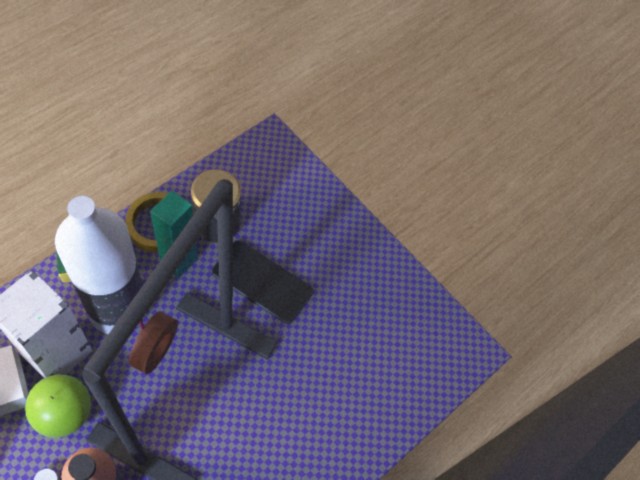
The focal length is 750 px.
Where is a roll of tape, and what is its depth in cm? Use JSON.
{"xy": [150, 341], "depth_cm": 74.1}
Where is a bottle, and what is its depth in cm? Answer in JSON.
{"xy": [99, 261], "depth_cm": 90.6}
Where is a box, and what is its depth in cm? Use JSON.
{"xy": [42, 326], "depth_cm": 92.4}
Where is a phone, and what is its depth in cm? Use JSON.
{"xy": [267, 283], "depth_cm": 117.1}
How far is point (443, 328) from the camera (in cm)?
117.7
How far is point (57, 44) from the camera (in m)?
2.299
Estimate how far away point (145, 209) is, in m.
1.215
